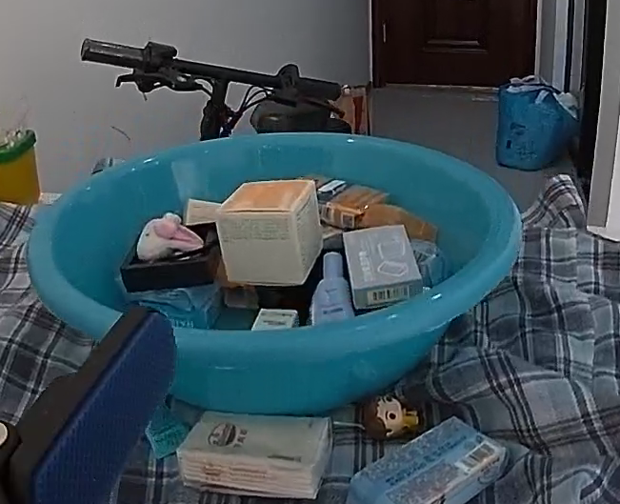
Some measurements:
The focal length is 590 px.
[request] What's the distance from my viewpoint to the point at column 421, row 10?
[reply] Roughly 3.893 meters
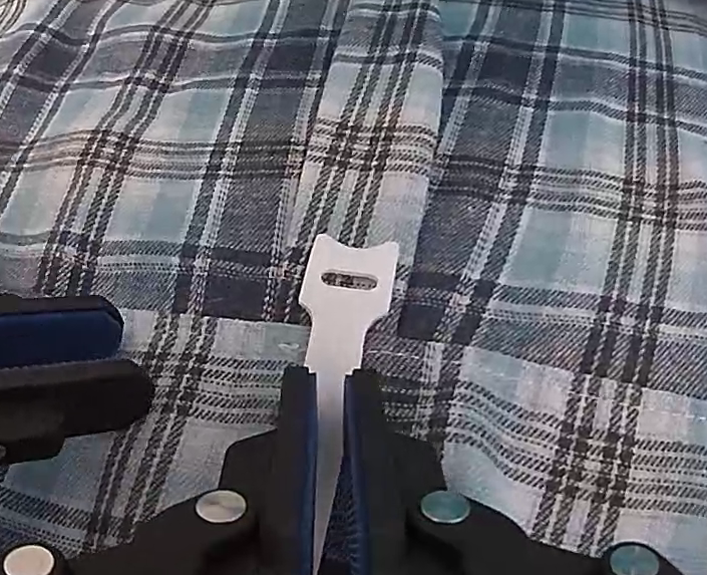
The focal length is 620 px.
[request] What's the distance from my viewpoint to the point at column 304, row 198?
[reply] Roughly 0.162 meters
